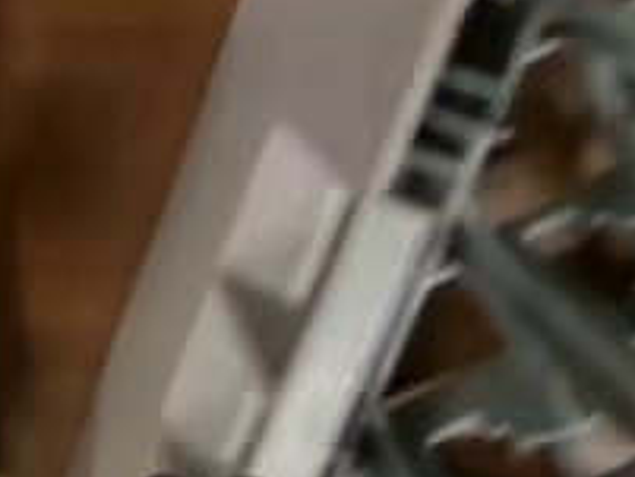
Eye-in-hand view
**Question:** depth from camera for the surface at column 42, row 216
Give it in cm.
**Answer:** Estimated at 22.8cm.

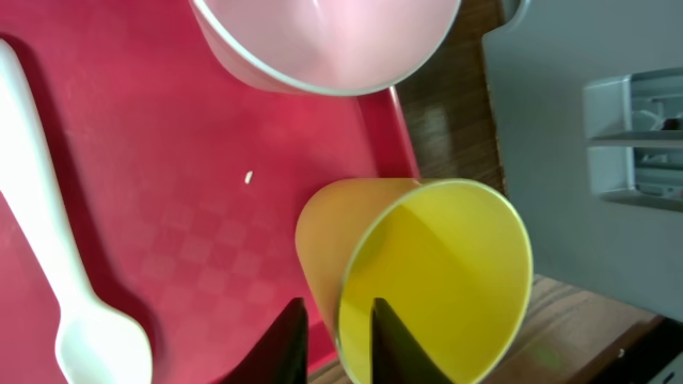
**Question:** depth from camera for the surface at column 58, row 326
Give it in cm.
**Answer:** Estimated at 14.4cm.

